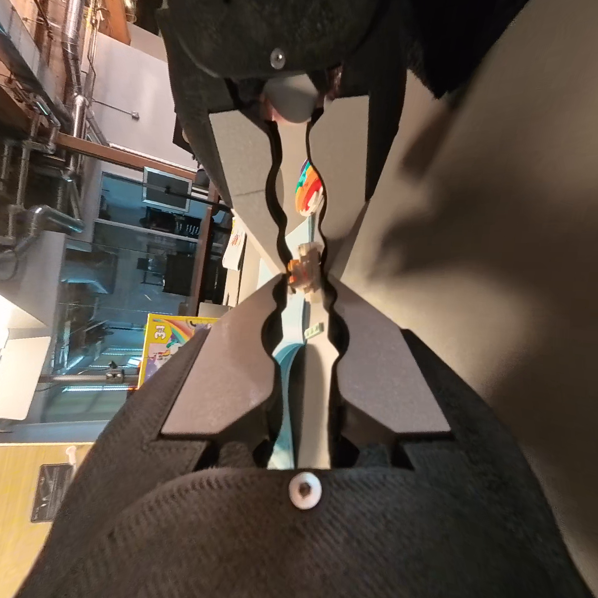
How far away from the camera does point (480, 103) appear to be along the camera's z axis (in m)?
0.12

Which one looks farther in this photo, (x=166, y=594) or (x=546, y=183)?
(x=546, y=183)

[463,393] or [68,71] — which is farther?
[68,71]

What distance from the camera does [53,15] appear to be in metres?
4.26

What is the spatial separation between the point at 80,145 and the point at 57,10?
2068 mm

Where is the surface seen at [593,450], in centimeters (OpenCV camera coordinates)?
(8.4, 4.3, 7.4)

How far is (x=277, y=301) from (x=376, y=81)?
0.09m

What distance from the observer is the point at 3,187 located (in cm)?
379.0

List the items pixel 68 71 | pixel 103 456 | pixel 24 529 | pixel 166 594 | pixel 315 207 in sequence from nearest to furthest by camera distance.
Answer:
pixel 166 594
pixel 103 456
pixel 315 207
pixel 24 529
pixel 68 71

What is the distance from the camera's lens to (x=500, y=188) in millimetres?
108

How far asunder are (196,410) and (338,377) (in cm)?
3.8

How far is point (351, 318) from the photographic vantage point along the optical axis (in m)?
0.10

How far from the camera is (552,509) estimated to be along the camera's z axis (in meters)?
0.08

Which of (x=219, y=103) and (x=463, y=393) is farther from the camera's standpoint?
(x=219, y=103)

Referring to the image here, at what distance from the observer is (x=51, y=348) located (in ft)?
14.07

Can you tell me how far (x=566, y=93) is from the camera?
0.09 m

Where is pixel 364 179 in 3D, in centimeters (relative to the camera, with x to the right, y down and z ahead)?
(3.0, -5.5, 12.5)

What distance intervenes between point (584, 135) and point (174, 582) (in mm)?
153

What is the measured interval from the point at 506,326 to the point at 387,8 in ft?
0.39

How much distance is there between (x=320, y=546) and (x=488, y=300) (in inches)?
4.08

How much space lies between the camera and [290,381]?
0.27 m

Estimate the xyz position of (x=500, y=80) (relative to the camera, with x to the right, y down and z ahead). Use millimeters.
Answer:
(85, -92, 114)

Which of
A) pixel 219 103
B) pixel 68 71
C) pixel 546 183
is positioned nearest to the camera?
pixel 546 183
